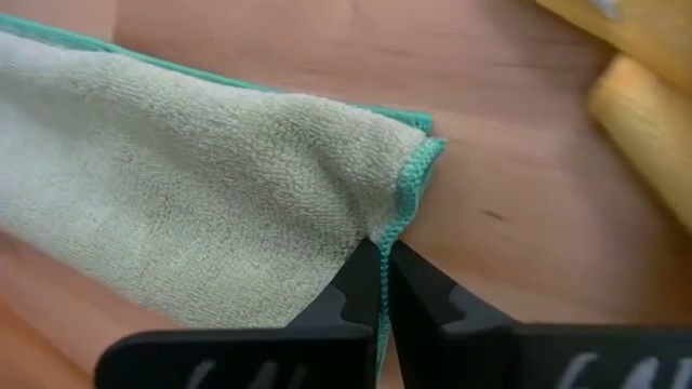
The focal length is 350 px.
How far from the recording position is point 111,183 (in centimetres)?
14.9

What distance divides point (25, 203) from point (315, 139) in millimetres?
154

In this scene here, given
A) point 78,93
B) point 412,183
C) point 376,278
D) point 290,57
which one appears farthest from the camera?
point 78,93

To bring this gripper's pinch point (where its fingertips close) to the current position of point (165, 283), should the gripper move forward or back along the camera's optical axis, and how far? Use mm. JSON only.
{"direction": "forward", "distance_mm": 27}

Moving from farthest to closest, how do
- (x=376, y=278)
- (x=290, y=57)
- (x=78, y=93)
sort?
(x=78, y=93), (x=290, y=57), (x=376, y=278)

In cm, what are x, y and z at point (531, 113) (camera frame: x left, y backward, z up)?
(-5.1, -9.8, 2.3)

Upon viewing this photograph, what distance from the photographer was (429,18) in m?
0.106

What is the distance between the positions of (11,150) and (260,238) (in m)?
0.147

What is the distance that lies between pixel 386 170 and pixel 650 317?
7.8 centimetres

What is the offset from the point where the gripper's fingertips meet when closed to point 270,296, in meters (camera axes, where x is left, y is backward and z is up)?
(0.038, -0.013, -0.017)

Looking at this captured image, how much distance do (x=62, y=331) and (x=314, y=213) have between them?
0.149m

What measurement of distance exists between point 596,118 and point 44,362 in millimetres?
251

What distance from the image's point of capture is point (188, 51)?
0.136 meters

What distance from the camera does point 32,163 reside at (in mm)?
166

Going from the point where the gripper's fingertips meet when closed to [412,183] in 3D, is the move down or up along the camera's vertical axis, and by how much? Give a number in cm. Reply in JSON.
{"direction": "up", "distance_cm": 2.2}

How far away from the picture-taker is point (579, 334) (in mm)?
35

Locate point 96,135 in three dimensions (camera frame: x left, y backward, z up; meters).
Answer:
(0.109, -0.150, 0.026)

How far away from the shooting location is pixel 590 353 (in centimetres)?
3.6

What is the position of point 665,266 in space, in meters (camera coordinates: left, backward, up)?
(-0.080, -0.088, -0.018)

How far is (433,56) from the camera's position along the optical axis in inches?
4.17

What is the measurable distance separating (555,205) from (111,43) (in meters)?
0.181

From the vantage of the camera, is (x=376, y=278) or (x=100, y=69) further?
(x=100, y=69)

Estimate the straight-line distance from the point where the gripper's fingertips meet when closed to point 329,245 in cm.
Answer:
1.9

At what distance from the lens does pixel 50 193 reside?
161 millimetres

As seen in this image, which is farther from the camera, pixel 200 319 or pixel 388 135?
pixel 200 319

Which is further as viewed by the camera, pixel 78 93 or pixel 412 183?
pixel 78 93

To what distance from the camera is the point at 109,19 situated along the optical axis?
150 millimetres
